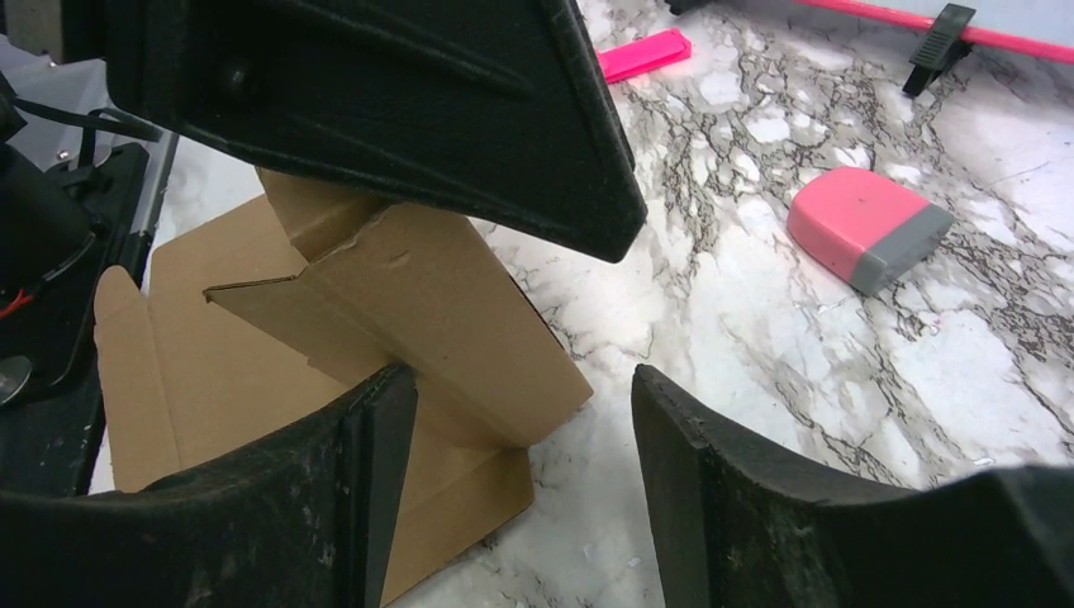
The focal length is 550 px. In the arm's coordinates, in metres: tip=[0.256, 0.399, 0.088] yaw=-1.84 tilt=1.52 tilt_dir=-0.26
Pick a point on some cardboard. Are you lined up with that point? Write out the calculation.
Cardboard: pixel (367, 284)
Spot straight below the gripper: (520, 376)
Error right in the picture ~ -0.026 m
Error up in the picture ~ -0.001 m
Picture right, in the arm's axes = (cos(yaw), sin(yaw)) = (cos(-1.84), sin(-1.84)) = (-0.266, -0.964)
Picture up, in the arm's axes = (-sin(yaw), cos(yaw)) = (0.964, -0.266)
Move = error right * picture right + error up * picture up = -0.026 * (-0.266, -0.964) + (-0.001) * (0.964, -0.266) = (0.006, 0.025) m
Goal = tip + move = (0.256, 0.399) + (0.006, 0.025) = (0.262, 0.424) m
Length of the move = sqrt(0.006**2 + 0.025**2) = 0.026 m
Lined up (within 0.02 m)? 0.026 >= 0.02, so no
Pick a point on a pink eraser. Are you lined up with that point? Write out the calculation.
Pink eraser: pixel (866, 227)
Spot straight below the gripper: (520, 376)
Error right in the picture ~ 0.132 m
Error up in the picture ~ 0.083 m
Picture right, in the arm's axes = (cos(yaw), sin(yaw)) = (cos(-1.84), sin(-1.84)) = (-0.266, -0.964)
Picture up, in the arm's axes = (-sin(yaw), cos(yaw)) = (0.964, -0.266)
Move = error right * picture right + error up * picture up = 0.132 * (-0.266, -0.964) + 0.083 * (0.964, -0.266) = (0.045, -0.149) m
Goal = tip + move = (0.256, 0.399) + (0.045, -0.149) = (0.301, 0.250) m
Length of the move = sqrt(0.045**2 + (-0.149)**2) = 0.156 m
Lined up (within 0.02 m)? 0.156 >= 0.02, so no
